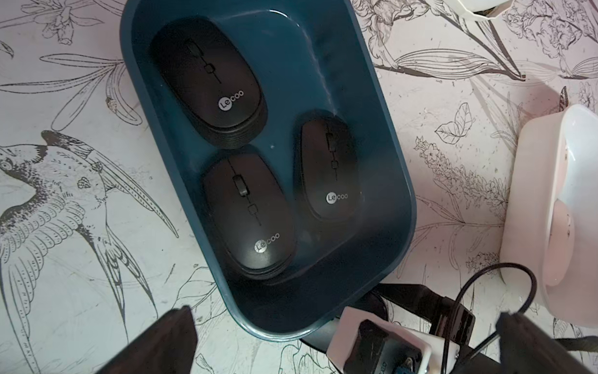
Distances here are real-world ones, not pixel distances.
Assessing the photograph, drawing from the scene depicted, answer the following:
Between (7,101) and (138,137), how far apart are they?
0.249 ft

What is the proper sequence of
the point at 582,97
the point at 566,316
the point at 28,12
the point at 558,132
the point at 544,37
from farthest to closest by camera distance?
1. the point at 582,97
2. the point at 544,37
3. the point at 566,316
4. the point at 558,132
5. the point at 28,12

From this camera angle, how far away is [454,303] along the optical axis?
9.63 inches

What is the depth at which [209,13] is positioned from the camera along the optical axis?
0.868 feet

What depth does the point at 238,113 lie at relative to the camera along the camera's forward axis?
0.254m

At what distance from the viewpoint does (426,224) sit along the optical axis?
1.174 feet

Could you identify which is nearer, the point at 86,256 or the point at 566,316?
the point at 86,256

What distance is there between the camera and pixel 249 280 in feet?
0.938

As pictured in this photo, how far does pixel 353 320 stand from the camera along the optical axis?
0.206 m

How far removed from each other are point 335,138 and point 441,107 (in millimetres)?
160

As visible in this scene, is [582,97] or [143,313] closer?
[143,313]

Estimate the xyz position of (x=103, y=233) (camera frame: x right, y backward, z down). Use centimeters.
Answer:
(-13.4, -25.9, 2.8)

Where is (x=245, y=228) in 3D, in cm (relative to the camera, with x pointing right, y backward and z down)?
(-3.8, -26.0, 2.7)

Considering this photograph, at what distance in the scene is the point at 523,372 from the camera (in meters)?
0.084

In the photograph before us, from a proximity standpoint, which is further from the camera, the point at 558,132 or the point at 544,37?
the point at 544,37

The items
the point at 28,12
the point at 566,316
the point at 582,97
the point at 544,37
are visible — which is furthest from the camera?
the point at 582,97

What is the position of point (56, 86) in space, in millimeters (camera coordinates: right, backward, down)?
(-163, -246, -66)

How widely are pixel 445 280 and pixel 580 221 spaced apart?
242 mm

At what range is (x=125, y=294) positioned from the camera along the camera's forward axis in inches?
10.46

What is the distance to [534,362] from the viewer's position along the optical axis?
3.08 inches

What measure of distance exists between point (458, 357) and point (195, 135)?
0.254 meters

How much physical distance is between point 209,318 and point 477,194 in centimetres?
32.0

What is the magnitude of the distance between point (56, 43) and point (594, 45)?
0.734 meters
